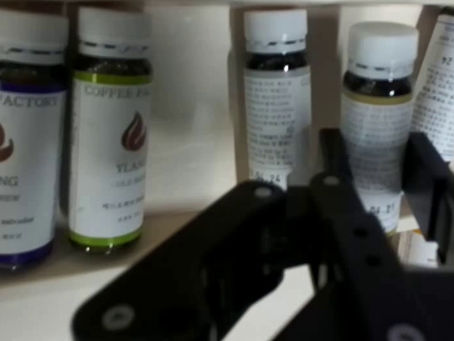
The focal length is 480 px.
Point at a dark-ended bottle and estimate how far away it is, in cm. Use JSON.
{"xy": [23, 74], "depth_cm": 13.3}
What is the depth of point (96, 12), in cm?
13.7
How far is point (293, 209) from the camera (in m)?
0.124
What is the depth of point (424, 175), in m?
0.143
